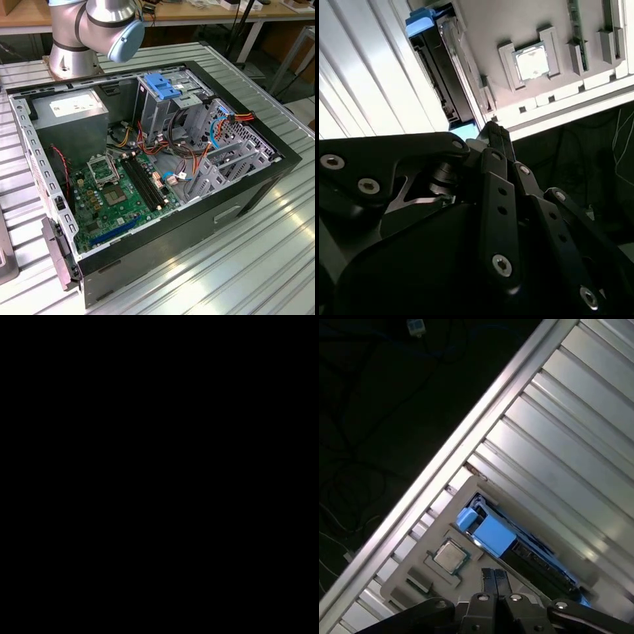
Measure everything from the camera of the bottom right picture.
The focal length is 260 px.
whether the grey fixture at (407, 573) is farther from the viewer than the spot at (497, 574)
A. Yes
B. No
A
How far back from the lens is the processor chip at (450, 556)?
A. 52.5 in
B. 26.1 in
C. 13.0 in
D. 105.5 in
C
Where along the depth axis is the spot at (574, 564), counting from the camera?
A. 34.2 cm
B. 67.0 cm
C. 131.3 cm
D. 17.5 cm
A
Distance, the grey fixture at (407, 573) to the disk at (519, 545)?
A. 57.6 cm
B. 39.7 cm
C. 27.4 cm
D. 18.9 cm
D
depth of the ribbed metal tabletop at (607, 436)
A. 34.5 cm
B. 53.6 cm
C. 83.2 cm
A
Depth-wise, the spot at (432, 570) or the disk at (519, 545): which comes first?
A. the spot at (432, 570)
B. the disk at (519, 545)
B
